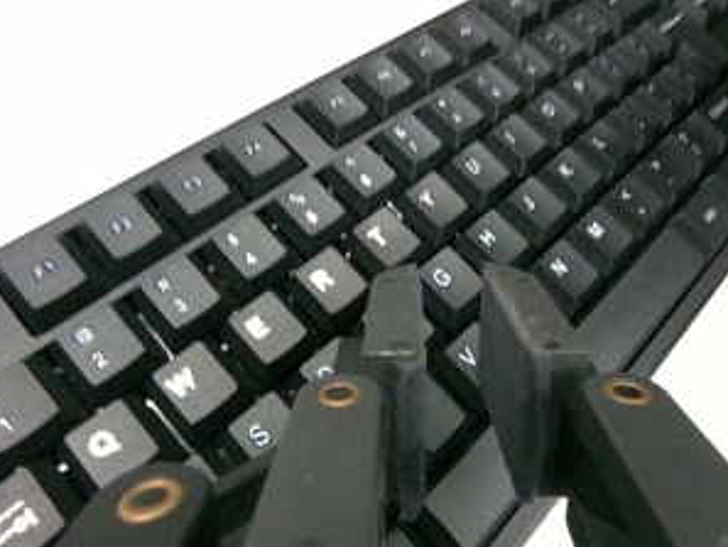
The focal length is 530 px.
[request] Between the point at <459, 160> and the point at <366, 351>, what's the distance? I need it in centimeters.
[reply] Approximately 9.0 cm.
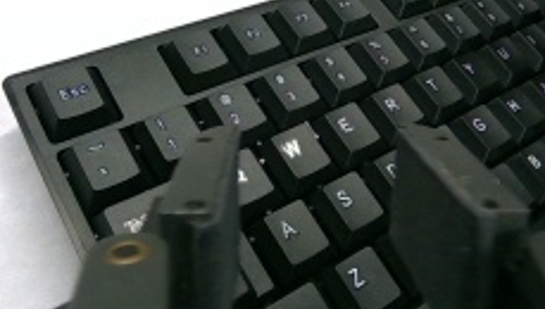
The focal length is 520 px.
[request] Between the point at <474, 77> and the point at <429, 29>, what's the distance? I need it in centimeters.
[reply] Approximately 2.3 cm.
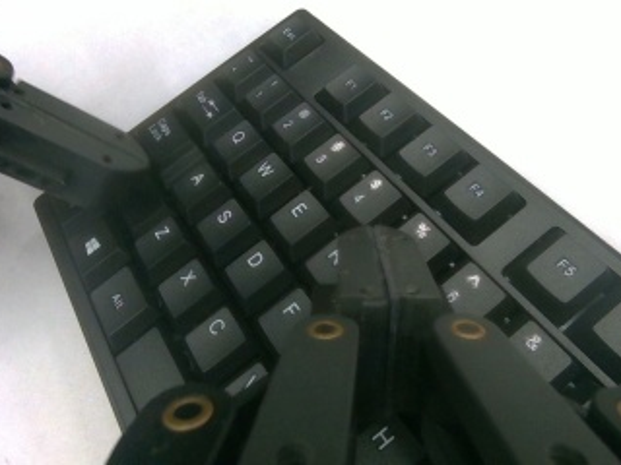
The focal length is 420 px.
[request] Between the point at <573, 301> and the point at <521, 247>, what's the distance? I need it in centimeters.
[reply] Approximately 1.8 cm.
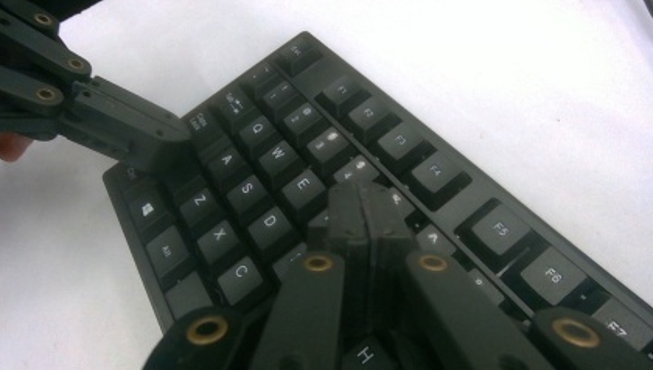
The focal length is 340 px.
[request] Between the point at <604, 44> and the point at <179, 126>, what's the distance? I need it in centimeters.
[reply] Approximately 20.2 cm.
